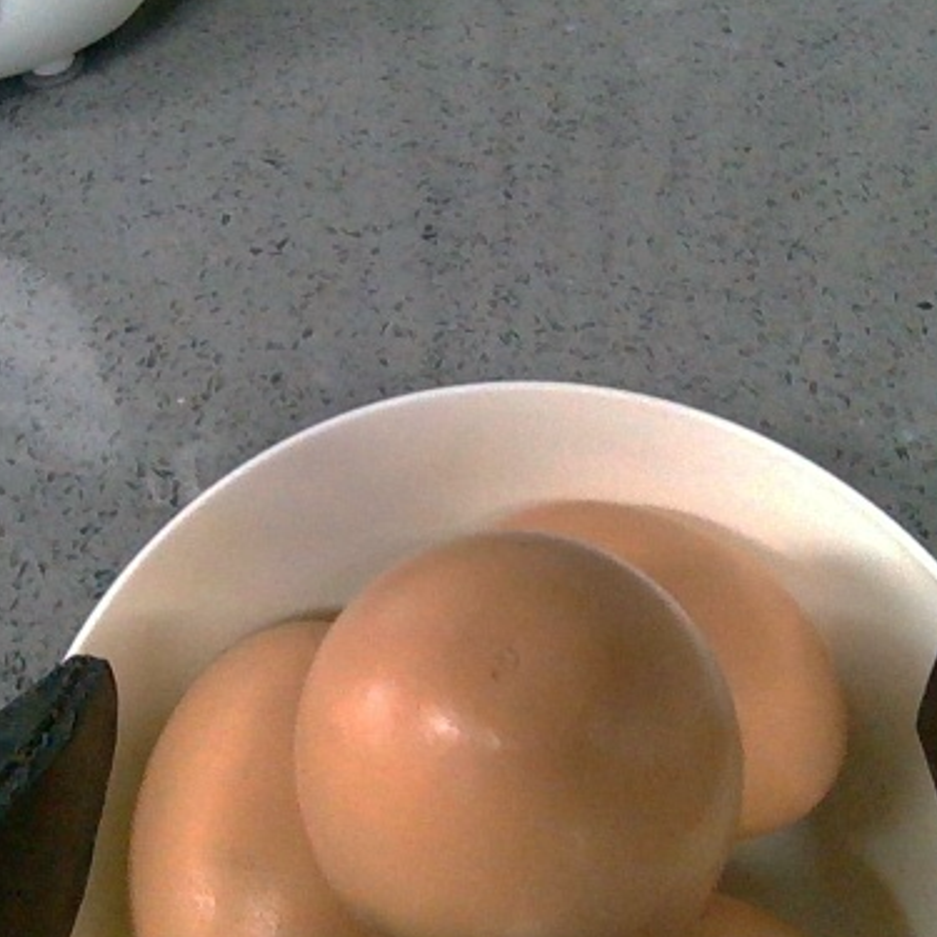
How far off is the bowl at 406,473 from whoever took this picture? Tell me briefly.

About 6 inches.

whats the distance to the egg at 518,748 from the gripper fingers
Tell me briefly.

1 inch, roughly.

